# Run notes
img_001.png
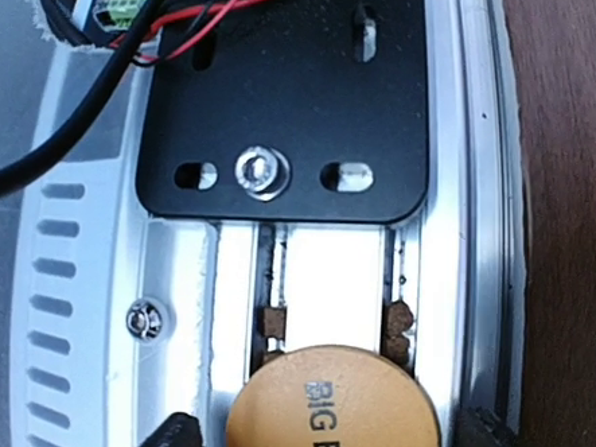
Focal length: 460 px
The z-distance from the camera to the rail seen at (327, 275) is 10.3 centimetres.
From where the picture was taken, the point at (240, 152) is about 10.3 centimetres away.
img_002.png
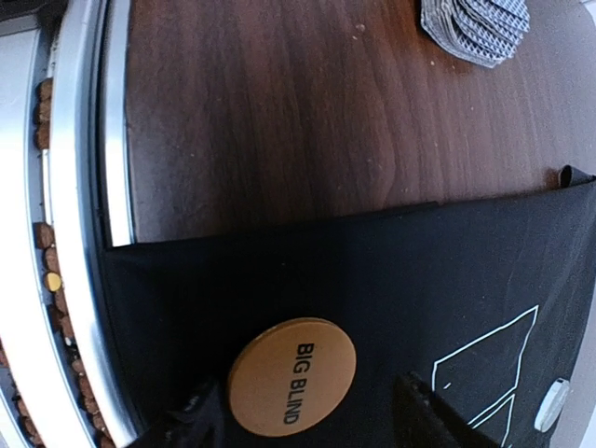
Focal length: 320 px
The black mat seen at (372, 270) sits 11.5 centimetres from the camera.
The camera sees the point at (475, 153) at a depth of 14.6 centimetres.
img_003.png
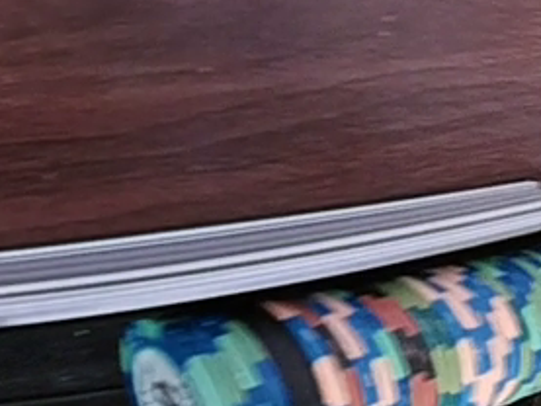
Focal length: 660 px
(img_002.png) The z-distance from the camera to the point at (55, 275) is 7.7 centimetres.
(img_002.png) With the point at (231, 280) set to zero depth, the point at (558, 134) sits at 10.2 centimetres.
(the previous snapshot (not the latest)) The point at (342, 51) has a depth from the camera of 11.4 centimetres.
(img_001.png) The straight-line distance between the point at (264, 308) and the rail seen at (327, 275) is 1.8 centimetres.
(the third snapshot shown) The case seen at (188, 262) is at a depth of 12.3 centimetres.
